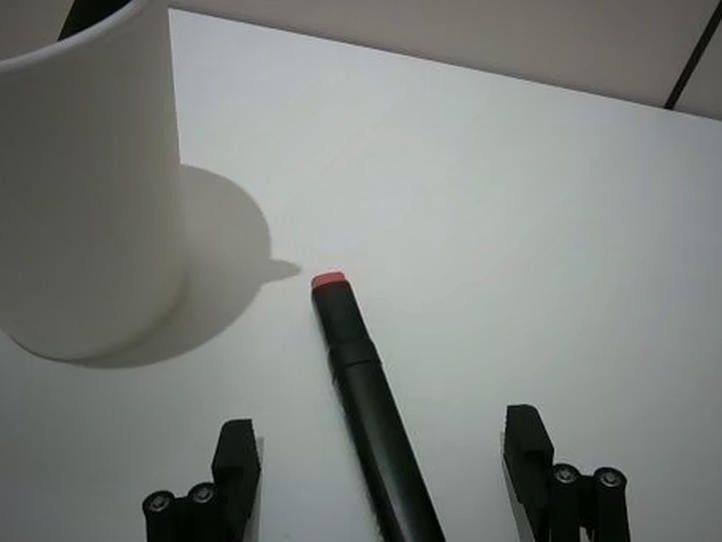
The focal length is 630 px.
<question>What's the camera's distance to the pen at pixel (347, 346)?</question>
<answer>19.4 cm</answer>
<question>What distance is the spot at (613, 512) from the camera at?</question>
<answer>13.9 cm</answer>
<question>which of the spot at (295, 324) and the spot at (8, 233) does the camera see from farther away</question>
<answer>the spot at (295, 324)</answer>
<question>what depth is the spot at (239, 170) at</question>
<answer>25.5 cm</answer>
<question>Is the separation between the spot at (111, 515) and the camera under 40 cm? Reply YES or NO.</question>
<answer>YES</answer>
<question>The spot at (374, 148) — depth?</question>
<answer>26.7 cm</answer>
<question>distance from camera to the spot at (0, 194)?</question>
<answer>12.8 cm</answer>
